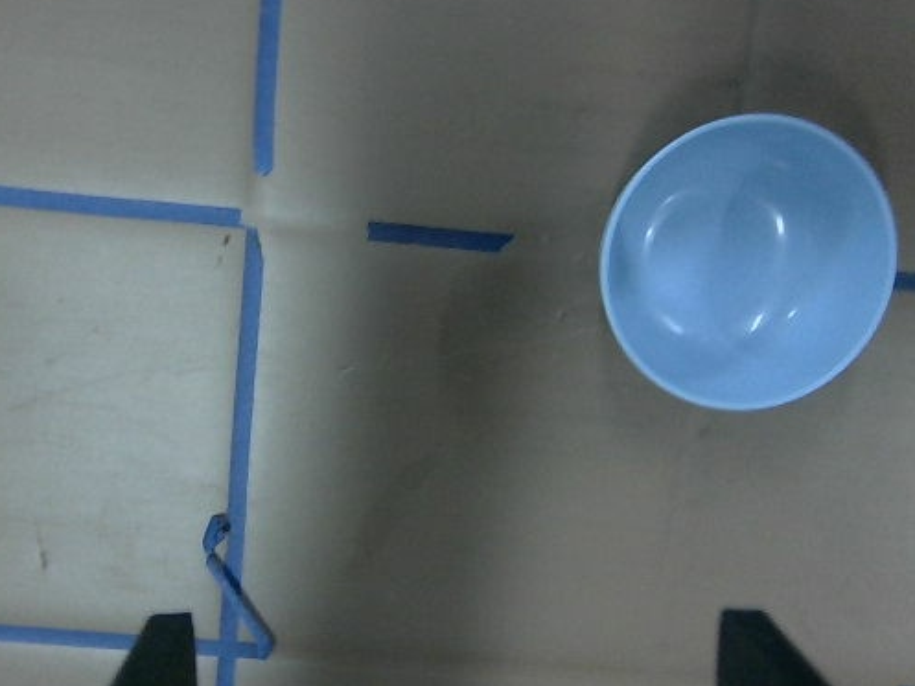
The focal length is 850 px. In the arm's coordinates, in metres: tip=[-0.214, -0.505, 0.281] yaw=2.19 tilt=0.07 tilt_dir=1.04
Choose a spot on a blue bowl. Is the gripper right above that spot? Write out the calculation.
Blue bowl: at (748, 256)
Spot straight below the gripper: (403, 330)
Offset right in the picture ~ 0.177 m
Offset up in the picture ~ 0.038 m
Picture right, in the arm's axes = (cos(yaw), sin(yaw)) = (cos(2.19), sin(2.19)) = (-0.580, 0.814)
Picture up, in the arm's axes = (-sin(yaw), cos(yaw)) = (-0.814, -0.580)
Move = offset right * picture right + offset up * picture up = 0.177 * (-0.580, 0.814) + 0.038 * (-0.814, -0.580) = (-0.134, 0.122) m
Target = tip + move = (-0.214, -0.505) + (-0.134, 0.122) = (-0.348, -0.383) m
Distance to move = sqrt((-0.134)**2 + 0.122**2) = 0.181 m
Lined up (within 0.02 m)? 0.181 >= 0.02, so no
